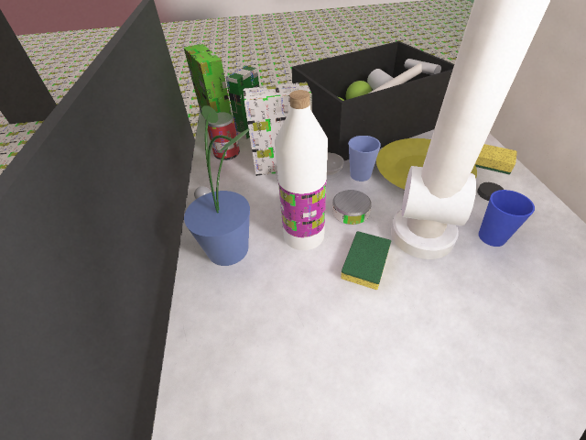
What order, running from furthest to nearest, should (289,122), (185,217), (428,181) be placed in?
(185,217) → (428,181) → (289,122)

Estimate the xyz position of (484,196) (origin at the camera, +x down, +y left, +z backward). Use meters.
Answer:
(-0.054, -0.443, -0.754)

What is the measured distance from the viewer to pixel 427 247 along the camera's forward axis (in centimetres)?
62.3

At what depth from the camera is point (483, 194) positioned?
75.3 centimetres

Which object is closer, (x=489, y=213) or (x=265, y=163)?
(x=489, y=213)

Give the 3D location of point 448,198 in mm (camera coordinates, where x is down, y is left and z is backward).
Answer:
(-37, -265, -558)

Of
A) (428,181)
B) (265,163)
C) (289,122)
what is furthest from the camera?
(265,163)

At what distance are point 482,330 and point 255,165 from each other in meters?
0.596

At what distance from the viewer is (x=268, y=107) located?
728 mm

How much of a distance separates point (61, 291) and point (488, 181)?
2.872 feet

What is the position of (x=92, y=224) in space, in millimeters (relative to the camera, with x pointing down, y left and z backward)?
(6, 283, -462)

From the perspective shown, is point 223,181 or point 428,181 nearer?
point 428,181

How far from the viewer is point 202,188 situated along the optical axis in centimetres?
76.8

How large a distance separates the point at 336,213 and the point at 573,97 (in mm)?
662

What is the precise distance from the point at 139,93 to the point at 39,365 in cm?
57.0

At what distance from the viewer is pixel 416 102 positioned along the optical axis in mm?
868

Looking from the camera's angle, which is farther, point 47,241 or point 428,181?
point 428,181

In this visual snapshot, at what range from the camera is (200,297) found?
0.607m

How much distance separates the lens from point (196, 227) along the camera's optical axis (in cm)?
58.1

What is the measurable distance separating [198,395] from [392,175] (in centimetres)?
63.3

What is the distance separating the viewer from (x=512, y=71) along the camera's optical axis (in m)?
0.397

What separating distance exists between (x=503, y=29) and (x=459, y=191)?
0.837ft

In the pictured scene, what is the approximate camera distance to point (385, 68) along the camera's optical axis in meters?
1.066
